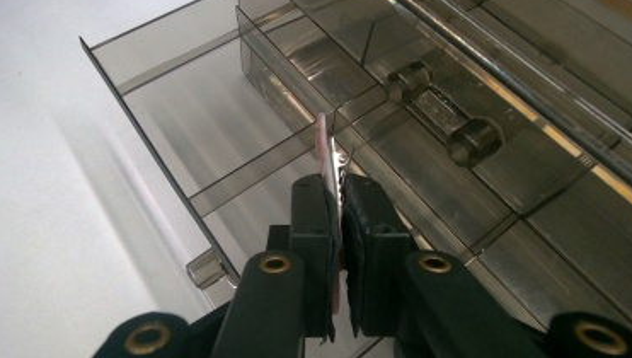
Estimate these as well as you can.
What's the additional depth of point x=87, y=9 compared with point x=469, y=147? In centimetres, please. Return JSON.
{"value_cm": 13.7}
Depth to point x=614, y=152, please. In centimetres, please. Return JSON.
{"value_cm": 8.1}
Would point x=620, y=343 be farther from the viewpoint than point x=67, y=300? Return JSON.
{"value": false}
